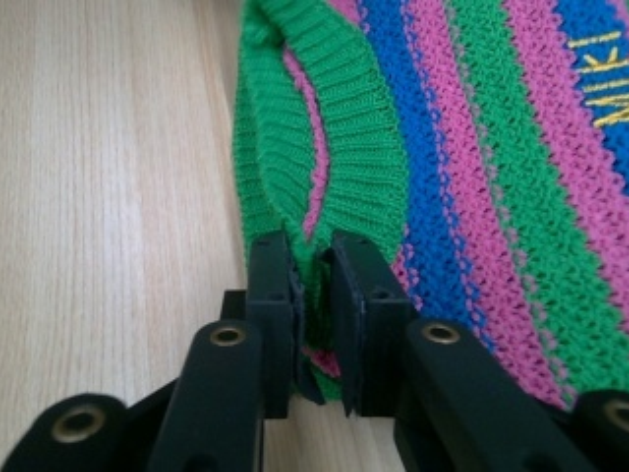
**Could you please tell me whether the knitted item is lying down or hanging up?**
It is lying down on the surface.

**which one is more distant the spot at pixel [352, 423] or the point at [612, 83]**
point at [612, 83]

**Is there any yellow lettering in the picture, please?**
Yes, there is some yellow lettering on a blue stripe.

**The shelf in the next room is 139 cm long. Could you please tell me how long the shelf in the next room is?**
The shelf in the next room is 139 cm long.

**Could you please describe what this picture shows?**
A black two-fingered gripper is at the ribbed green edge of a knitted item with green, pink and blue stripes, which lies on a pale wood-grain surface.

